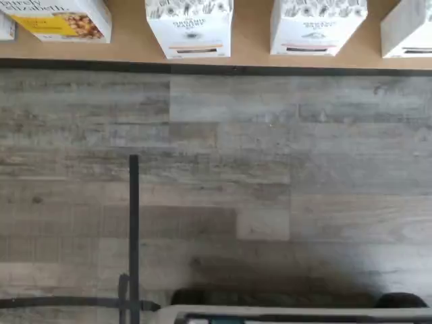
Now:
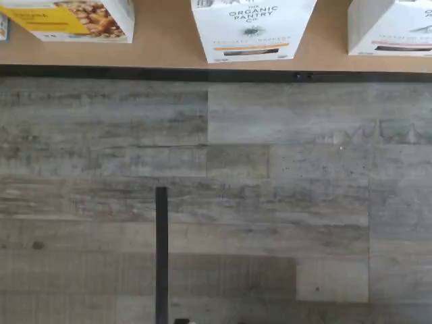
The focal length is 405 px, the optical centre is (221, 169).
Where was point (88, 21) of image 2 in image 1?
[76, 27]
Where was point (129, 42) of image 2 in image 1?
[108, 42]
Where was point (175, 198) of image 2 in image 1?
[144, 163]
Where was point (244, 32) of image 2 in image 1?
[187, 36]
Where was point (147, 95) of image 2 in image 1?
[122, 84]
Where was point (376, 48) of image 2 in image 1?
[287, 49]
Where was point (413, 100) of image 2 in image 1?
[324, 89]
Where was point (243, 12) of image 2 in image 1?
[182, 22]
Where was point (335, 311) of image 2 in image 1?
[265, 247]
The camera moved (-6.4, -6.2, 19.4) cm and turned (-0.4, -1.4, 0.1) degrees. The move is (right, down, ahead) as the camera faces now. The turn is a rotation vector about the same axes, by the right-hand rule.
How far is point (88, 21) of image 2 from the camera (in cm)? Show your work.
Same point in image 1: (76, 27)
Lens distortion: small
Corrected for the turn = (76, 27) rotated by (0.4, 1.4, -0.1) degrees = (86, 25)
Parallax in y = 25 − 21 = 4 px, too small to triangulate
Estimated depth ≈ 49.7 cm
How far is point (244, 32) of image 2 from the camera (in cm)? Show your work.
Same point in image 1: (187, 36)
Lens distortion: small
Corrected for the turn = (187, 36) rotated by (0.4, 1.4, -0.1) degrees = (197, 33)
Parallax in x = 197 − 244 = -47 px
Pixels from centre = 197 − 221 = -24 px
Depth = (focal length × move right − pixels from centre × move ahead) / parallax = (405 × (-6.4) − (-24) × 19.4) / (-47) = (-2592 − (-465.6)) / (-47) = -2126.4 / (-47) = 45.2 cm
